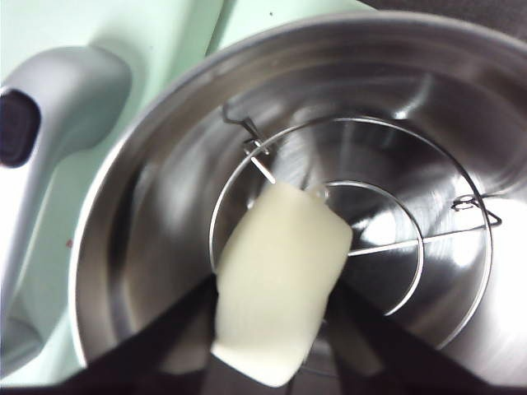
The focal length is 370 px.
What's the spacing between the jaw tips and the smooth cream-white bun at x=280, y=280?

2.1 centimetres

